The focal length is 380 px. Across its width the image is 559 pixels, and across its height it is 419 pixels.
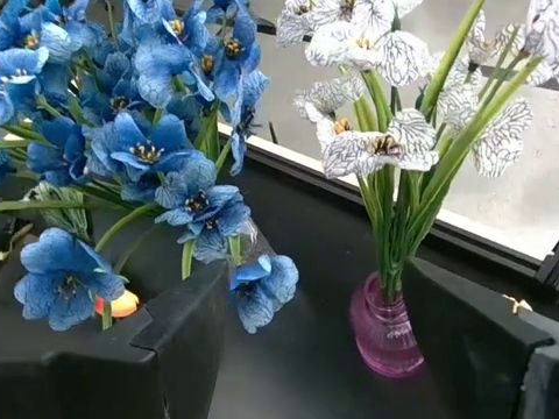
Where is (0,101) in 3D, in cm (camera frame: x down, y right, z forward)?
(-3.9, -10.1, 13.8)

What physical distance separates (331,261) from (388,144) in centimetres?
28.4

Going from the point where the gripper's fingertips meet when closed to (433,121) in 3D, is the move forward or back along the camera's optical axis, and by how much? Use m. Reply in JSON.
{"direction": "forward", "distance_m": 0.031}

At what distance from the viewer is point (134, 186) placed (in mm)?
166

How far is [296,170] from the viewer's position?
0.48 m

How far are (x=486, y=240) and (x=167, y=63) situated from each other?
33.6 centimetres

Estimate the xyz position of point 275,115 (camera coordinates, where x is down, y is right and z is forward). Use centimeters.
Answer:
(-45.7, -1.9, 184.4)

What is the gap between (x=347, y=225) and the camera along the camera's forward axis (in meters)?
0.43

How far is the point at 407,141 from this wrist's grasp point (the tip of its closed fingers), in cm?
5.9

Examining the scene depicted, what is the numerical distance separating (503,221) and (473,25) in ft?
4.32

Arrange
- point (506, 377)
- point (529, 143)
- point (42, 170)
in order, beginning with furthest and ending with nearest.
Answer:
point (529, 143), point (42, 170), point (506, 377)

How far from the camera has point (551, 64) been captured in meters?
0.10

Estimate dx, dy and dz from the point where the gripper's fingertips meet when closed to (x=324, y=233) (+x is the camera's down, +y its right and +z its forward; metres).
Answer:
(0.008, 0.038, 0.320)

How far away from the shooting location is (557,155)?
1.34 meters

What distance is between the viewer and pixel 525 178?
1.32 meters

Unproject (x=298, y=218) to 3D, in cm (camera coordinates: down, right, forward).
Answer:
(1.0, 2.3, 45.0)

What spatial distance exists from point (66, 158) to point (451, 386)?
154 millimetres

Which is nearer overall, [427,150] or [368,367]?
[427,150]

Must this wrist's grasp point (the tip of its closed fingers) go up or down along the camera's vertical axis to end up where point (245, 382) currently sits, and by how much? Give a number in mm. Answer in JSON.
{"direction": "down", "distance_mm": 147}

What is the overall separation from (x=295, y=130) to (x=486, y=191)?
0.84 m

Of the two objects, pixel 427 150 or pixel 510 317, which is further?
pixel 427 150

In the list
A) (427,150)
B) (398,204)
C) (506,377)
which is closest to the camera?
(506,377)

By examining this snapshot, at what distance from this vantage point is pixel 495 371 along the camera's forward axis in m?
0.07

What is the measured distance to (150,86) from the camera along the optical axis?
0.494ft

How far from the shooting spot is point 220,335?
9.3cm

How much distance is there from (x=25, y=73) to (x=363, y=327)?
0.24 metres

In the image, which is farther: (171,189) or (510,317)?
(171,189)
